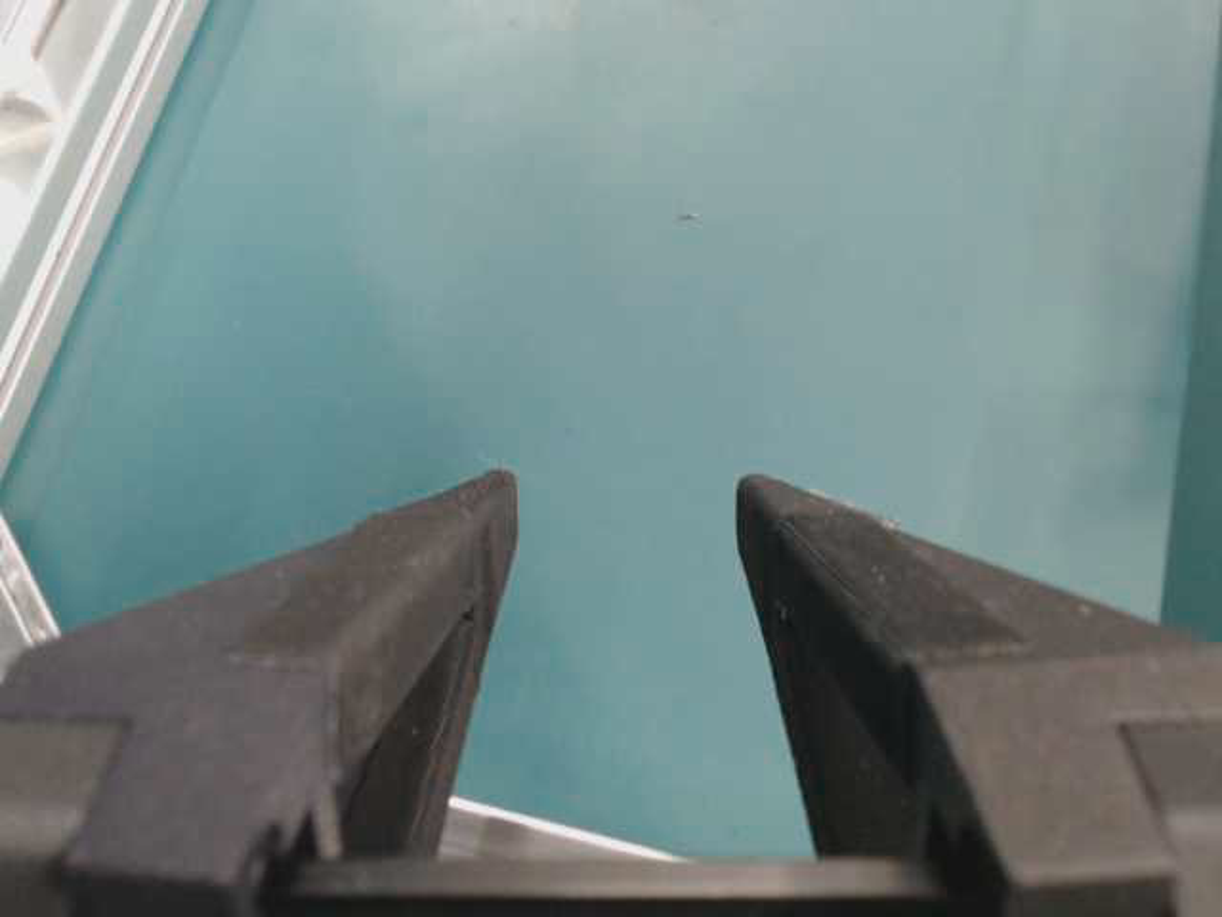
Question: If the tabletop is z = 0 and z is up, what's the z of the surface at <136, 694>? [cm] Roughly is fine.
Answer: 16

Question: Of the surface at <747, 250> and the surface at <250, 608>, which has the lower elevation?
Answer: surface at <747, 250>

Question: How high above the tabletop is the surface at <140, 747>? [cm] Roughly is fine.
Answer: 16

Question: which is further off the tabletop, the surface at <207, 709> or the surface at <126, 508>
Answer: surface at <207, 709>

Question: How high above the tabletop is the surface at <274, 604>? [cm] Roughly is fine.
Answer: 15

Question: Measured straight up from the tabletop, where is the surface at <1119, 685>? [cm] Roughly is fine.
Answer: 16

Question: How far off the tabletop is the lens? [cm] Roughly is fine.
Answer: 22

